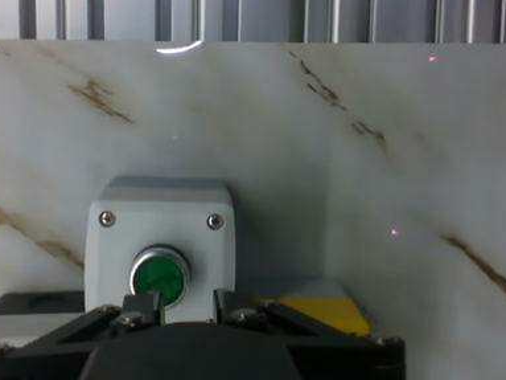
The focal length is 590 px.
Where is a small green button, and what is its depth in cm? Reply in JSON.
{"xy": [159, 276], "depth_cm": 27.9}
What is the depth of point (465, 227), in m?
0.364
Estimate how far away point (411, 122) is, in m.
0.358
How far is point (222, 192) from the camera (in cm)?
31.8
